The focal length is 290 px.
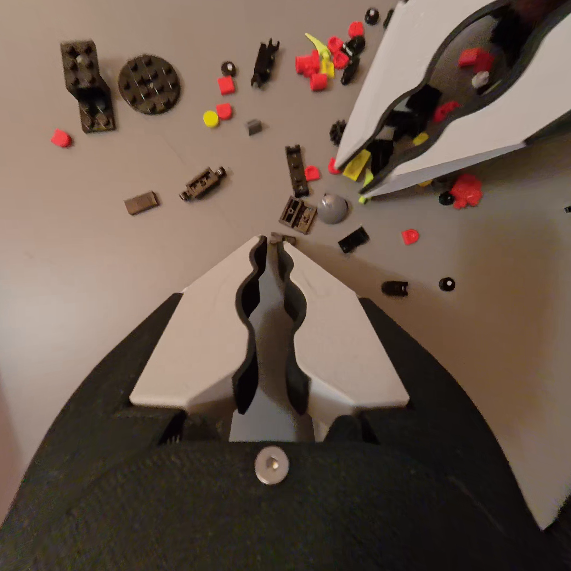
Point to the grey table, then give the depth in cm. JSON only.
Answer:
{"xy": [47, 262], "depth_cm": 14.7}

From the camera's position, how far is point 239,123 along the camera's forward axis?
0.508 ft

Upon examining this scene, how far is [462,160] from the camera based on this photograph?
11.5 centimetres

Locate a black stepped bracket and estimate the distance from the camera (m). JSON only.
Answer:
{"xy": [88, 89], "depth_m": 0.137}

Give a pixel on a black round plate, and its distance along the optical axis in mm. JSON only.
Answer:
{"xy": [150, 83], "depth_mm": 148}

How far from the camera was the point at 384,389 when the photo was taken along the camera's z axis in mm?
69

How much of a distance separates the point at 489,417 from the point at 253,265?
16.2 centimetres

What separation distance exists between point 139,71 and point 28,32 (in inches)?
2.51

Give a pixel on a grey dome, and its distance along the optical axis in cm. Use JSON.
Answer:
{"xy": [332, 208], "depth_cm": 15.5}

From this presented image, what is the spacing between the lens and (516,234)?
170 millimetres

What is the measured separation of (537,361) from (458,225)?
90mm

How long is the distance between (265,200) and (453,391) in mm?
124

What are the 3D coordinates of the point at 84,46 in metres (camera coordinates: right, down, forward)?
(-0.100, -0.120, 0.132)

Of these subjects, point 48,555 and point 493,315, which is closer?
point 48,555

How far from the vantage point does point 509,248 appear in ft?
0.556

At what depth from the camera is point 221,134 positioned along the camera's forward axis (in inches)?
6.06

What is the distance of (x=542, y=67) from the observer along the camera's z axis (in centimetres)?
8.9

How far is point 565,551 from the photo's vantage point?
0.170 m

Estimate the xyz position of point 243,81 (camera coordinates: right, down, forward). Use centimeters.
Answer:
(-2.4, -11.6, 15.4)

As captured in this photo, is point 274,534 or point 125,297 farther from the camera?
point 125,297

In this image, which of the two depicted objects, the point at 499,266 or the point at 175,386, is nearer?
the point at 175,386
